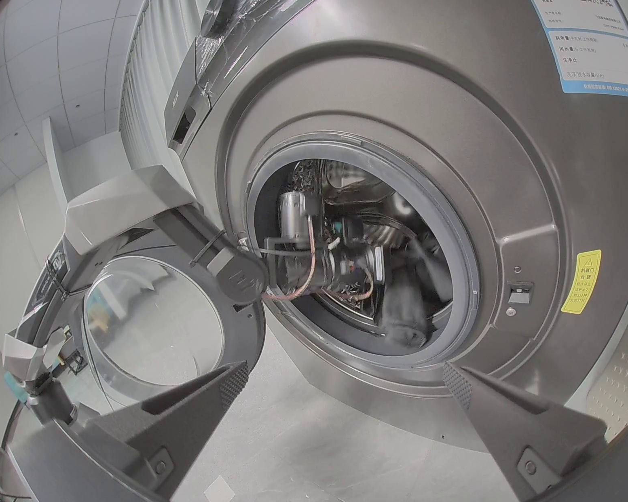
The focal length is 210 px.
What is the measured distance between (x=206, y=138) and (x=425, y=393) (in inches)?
19.53

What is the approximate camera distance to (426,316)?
0.283m

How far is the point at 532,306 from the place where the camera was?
10.9 cm

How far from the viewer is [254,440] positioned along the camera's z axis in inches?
19.49

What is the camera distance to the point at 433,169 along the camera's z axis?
126 mm

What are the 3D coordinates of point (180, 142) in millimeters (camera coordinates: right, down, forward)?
(-250, -199, 336)

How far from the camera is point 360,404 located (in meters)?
0.439

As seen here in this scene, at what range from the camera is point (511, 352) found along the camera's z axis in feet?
0.444

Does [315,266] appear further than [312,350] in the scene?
No

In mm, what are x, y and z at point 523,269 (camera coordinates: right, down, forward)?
(151, 13, 108)

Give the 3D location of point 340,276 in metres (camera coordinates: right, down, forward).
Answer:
(0.035, 0.034, 0.277)

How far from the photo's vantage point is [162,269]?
32.8cm

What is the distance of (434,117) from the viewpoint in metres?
0.107

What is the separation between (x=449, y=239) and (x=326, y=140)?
0.127 meters

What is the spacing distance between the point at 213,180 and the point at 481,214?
35.5 cm

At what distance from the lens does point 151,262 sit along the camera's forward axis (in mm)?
319

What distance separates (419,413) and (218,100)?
1.863 feet

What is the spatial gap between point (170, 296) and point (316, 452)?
1.692ft

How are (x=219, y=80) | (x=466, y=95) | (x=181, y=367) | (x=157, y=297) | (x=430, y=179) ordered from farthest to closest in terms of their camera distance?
1. (x=181, y=367)
2. (x=157, y=297)
3. (x=219, y=80)
4. (x=430, y=179)
5. (x=466, y=95)

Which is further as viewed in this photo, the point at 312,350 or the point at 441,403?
the point at 312,350

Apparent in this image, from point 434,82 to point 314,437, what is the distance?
717mm

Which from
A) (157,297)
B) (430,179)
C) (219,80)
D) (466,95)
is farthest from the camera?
(157,297)

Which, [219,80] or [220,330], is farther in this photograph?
[220,330]
